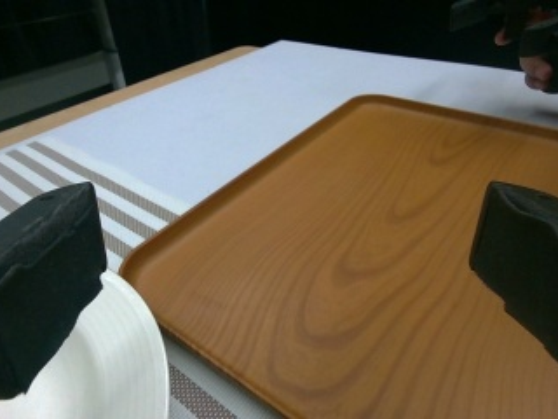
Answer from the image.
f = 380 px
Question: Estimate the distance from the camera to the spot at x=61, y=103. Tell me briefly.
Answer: That's 166.9 cm.

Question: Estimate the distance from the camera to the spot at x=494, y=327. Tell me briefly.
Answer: That's 21.0 cm.

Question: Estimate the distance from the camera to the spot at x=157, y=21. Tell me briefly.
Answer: That's 182.6 cm.

